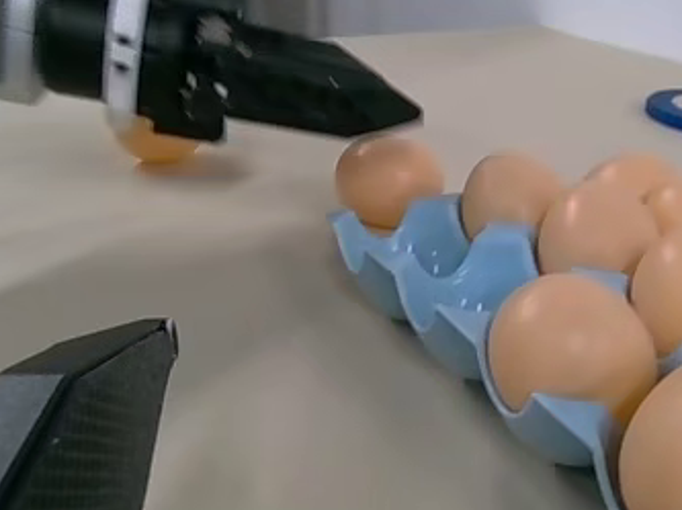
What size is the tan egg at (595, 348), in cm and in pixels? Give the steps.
Actual size ~ 4.2 cm
Edge pixels: (491, 336), (655, 355)
Apparent size = sqrt((655 - 491)**2 + (355 - 336)**2) = 165 px
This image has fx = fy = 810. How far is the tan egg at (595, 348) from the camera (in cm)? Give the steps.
Depth = focal length * actual size / apparent size = 810 * 4.2 / 165 = 20.6 cm
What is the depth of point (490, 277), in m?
0.263
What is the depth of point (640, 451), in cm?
17.3
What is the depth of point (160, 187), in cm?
39.2
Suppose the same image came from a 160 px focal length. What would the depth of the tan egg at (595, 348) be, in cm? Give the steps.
Depth = focal length * actual size / apparent size = 160 * 4.2 / 165 = 4.1 cm
